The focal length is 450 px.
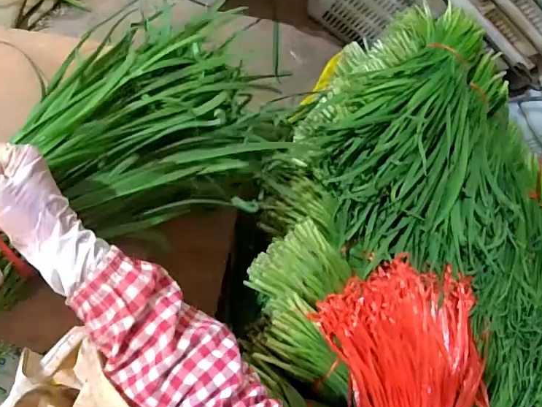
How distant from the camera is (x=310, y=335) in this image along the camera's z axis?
553 millimetres

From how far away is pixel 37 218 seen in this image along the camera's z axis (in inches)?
10.68

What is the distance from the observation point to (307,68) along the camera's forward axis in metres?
0.977

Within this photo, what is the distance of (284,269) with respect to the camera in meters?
0.571

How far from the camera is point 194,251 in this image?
587 mm

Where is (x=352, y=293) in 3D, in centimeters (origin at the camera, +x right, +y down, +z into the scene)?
(10.9, 11.1, 57.0)

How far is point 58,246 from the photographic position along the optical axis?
27.7 cm

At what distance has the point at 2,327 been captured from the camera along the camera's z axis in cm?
36.5

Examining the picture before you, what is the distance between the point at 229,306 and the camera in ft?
2.147

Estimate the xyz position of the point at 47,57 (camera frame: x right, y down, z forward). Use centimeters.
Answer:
(-24.3, -18.0, 45.7)

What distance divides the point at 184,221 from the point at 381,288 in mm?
275

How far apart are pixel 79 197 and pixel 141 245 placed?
0.117m

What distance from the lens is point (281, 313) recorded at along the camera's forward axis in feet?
1.798

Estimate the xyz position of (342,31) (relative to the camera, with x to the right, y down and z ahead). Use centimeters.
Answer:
(19.5, -40.8, 101.7)
